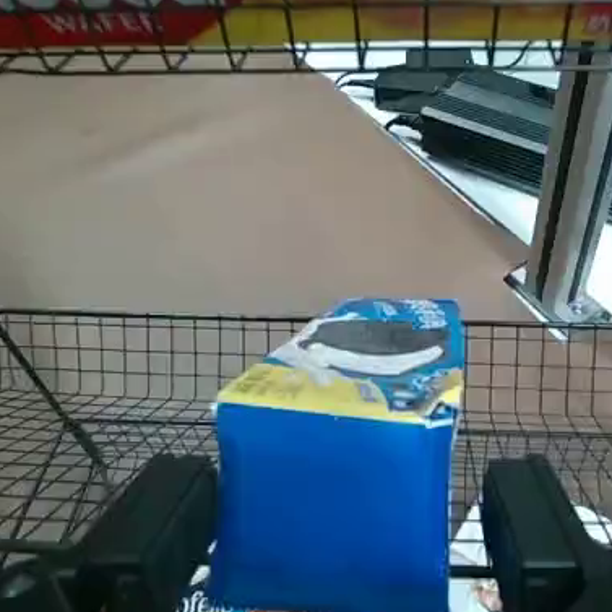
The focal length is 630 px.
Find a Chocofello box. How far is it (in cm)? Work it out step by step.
Location: (338, 427)
Edges: (220, 449), (448, 464)
Size in pixels = √((448 - 220)² + (464 - 449)²) = 228 px
Physical size ≈ 5.0 cm
Depth = focal length × physical size / size in pixels = 630 × 5.0 / 228 = 13.8 cm
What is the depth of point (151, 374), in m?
0.492
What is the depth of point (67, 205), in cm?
66.2
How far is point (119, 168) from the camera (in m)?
0.707
